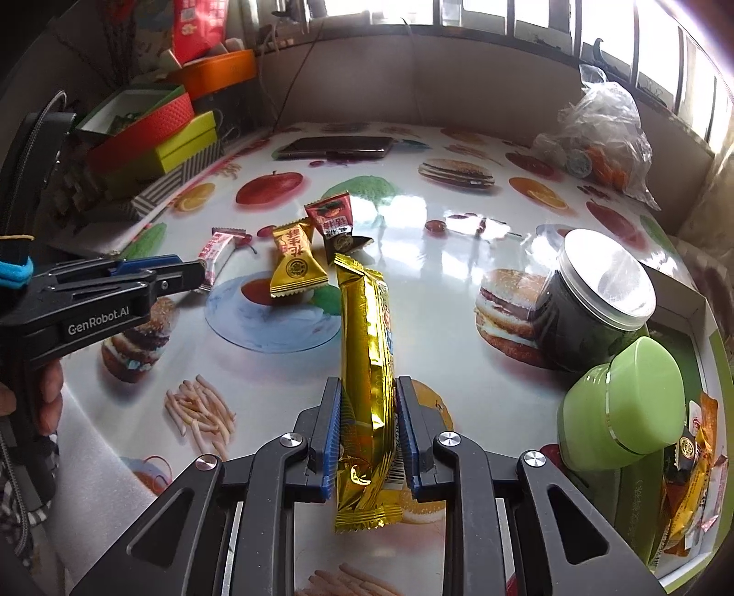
Can you tell if pixel x=136, y=225 is closer to the camera than pixel x=308, y=84? Yes or no?
Yes
Can you tell if pixel x=457, y=465 is closer to the camera than pixel x=450, y=85? Yes or no?
Yes
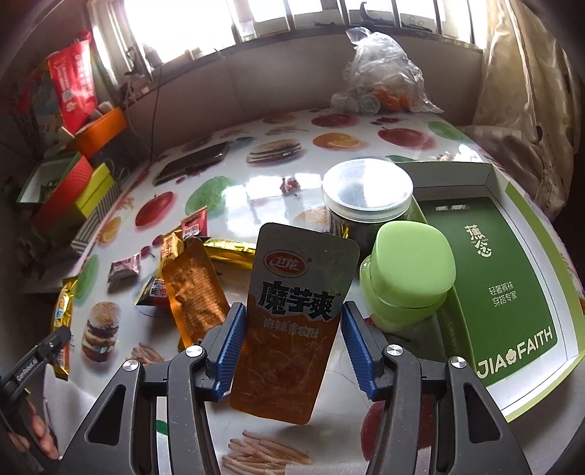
Can you tell if pixel x=402, y=141 is closer to the camera than pixel x=176, y=90? Yes or no?
Yes
Can you tell if pixel x=311, y=106 is closer to the camera than pixel x=233, y=329? Yes or no?
No
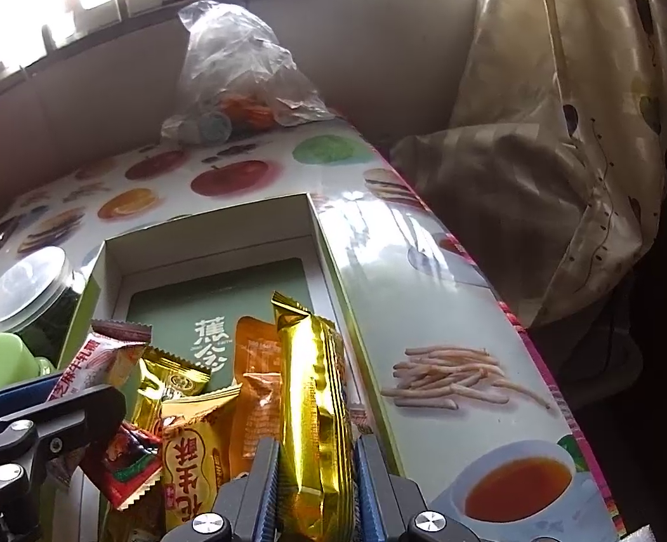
Can you tell if pixel x=391, y=172 is closer to the camera than pixel x=336, y=305? Yes or no?
No
Can you tell if pixel x=448, y=475 is closer to the camera than pixel x=553, y=271? Yes or no?
Yes
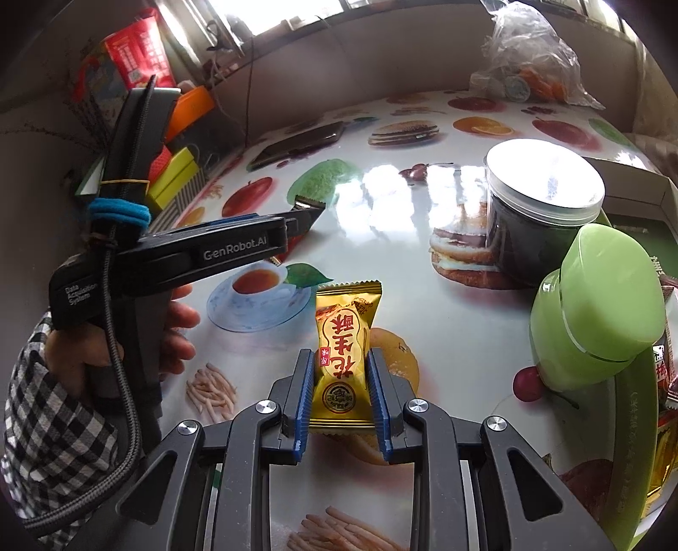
Can you tell if pixel x=490, y=90 is closer to the camera than pixel x=354, y=219? Yes or no?
No
Can you tell if pixel x=416, y=427 is closer to the camera than pixel x=244, y=204? Yes or no?
Yes
